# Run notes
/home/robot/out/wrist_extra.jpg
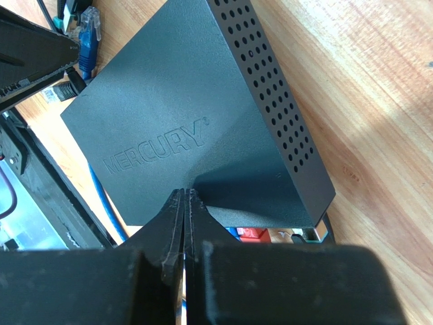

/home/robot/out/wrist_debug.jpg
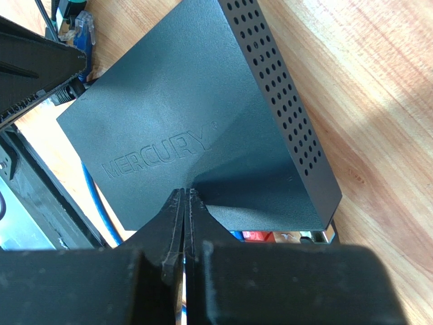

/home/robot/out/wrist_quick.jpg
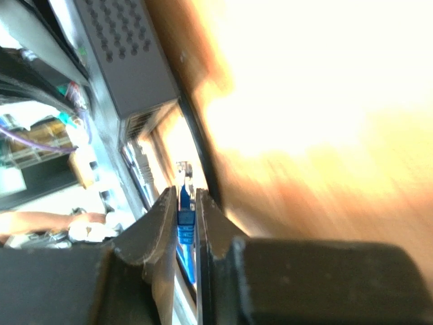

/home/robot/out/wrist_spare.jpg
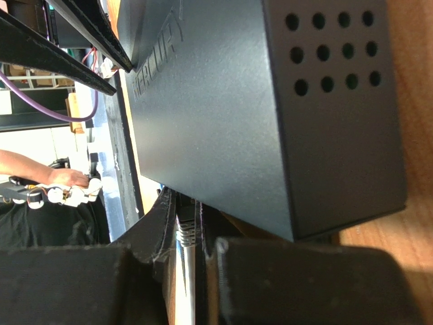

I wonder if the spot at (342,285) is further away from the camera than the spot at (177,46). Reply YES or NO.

NO.

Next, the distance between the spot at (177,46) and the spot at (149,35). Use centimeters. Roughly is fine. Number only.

4

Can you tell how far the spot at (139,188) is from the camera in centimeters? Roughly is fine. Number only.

37

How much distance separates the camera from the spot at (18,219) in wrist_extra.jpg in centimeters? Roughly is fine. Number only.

56

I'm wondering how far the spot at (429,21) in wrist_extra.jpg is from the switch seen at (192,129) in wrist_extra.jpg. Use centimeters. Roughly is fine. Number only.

9

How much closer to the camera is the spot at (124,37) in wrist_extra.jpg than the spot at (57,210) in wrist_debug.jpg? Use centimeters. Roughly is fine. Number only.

18

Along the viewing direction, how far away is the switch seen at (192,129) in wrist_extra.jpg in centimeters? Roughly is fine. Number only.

13

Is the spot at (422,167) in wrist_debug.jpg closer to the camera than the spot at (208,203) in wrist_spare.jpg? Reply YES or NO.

NO.

